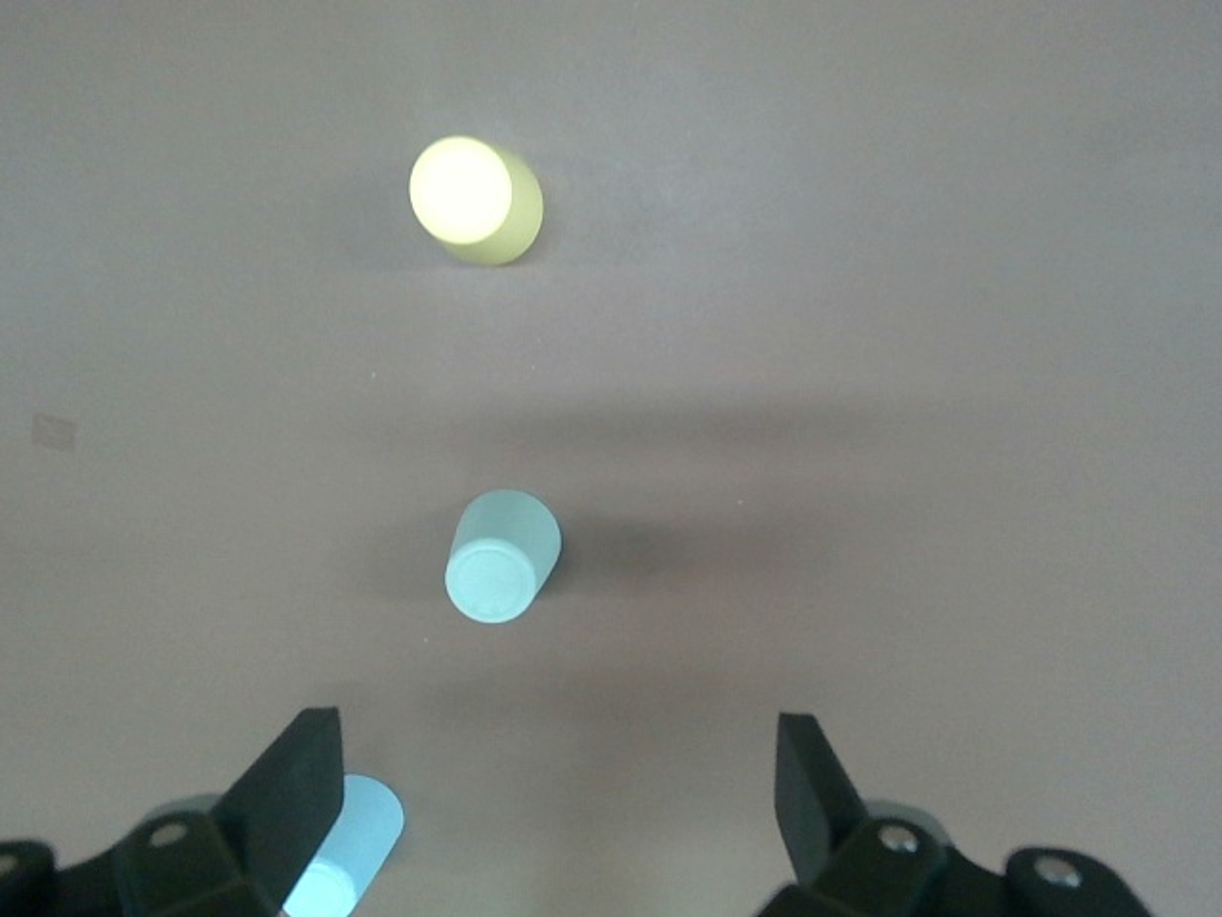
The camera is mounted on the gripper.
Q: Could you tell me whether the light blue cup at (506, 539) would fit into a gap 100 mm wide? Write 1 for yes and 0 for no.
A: 1
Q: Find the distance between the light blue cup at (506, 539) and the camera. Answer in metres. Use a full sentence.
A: Relative to the camera, the light blue cup at (506, 539) sits at a depth of 0.452 m.
